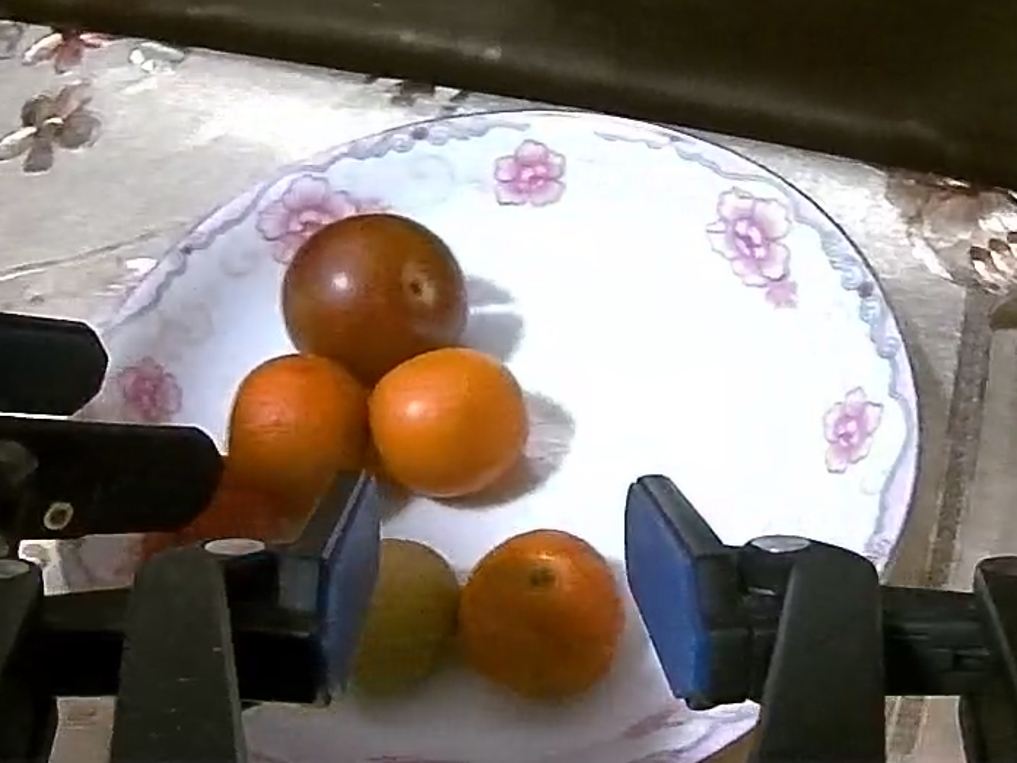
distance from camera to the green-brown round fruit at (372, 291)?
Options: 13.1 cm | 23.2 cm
23.2 cm

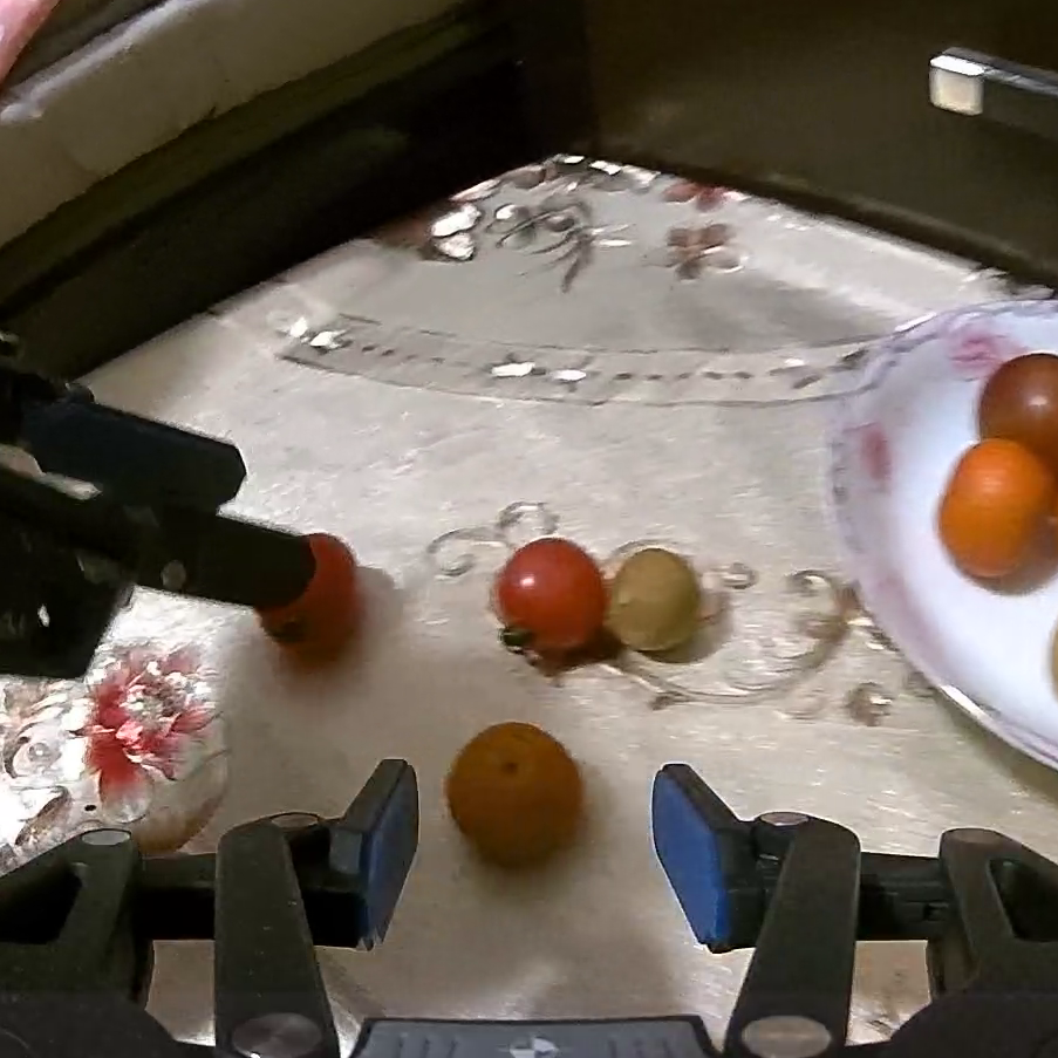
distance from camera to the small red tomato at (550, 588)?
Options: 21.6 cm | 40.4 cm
21.6 cm

